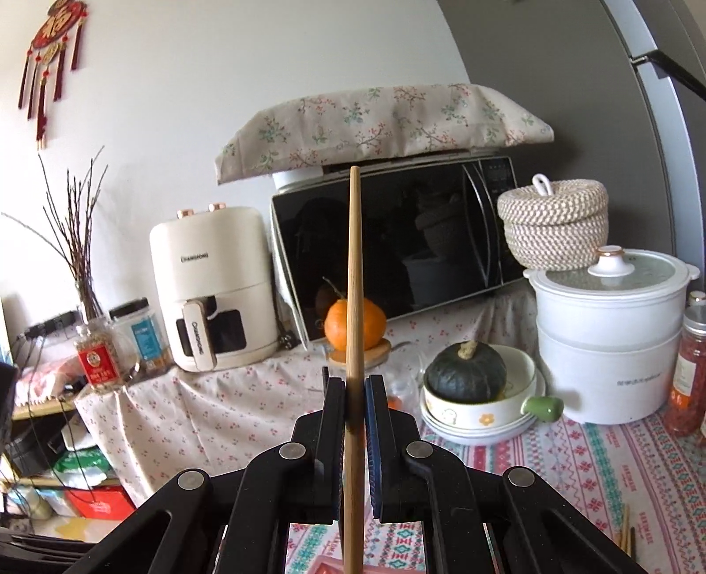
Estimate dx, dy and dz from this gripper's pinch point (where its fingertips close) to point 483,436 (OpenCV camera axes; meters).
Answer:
(0.152, 0.128, 0.212)

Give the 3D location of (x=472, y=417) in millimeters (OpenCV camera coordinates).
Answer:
(136, 138, 341)

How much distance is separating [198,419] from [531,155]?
962 millimetres

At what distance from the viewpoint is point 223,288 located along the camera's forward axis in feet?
1.807

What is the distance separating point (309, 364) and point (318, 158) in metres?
0.358

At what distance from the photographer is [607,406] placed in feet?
0.943

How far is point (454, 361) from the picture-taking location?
0.389m

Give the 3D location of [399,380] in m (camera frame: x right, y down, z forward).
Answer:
(0.062, 0.117, 0.444)

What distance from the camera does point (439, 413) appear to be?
0.375 metres

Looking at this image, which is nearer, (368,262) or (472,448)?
(472,448)

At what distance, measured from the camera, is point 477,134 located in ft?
1.637

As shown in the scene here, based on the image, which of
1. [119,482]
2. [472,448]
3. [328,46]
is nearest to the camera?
[472,448]

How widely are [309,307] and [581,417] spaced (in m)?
0.437

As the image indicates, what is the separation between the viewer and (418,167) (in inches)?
20.42

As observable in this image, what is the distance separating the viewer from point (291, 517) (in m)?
0.066

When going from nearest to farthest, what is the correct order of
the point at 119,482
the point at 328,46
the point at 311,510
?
the point at 311,510 < the point at 119,482 < the point at 328,46

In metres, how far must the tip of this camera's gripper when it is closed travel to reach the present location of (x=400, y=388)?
0.359

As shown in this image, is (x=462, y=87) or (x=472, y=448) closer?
(x=472, y=448)

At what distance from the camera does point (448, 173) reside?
533 mm

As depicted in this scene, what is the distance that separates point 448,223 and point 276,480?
552 millimetres

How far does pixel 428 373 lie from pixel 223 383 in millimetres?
376

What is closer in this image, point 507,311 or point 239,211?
point 239,211

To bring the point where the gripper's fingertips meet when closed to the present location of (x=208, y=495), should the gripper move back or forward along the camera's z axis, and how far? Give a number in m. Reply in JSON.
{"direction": "back", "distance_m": 0.066}

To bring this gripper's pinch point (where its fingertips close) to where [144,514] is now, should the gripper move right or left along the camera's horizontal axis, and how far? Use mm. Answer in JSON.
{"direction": "left", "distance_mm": 49}

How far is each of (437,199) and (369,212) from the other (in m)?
0.128

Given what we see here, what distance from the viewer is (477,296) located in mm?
632

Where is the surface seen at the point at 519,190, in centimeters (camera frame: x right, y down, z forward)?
(25.4, -16.5, 43.7)
